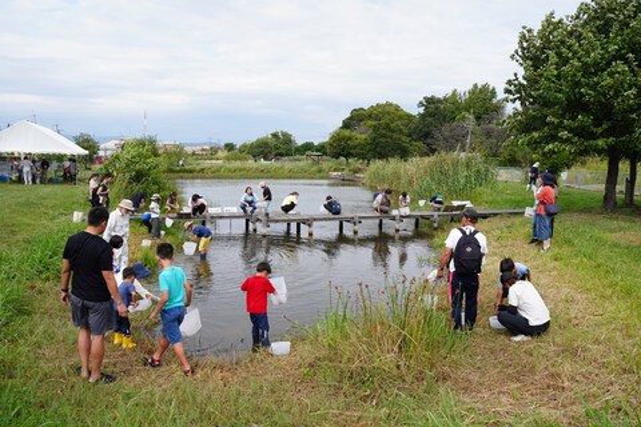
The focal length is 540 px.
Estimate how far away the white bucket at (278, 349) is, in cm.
648.0
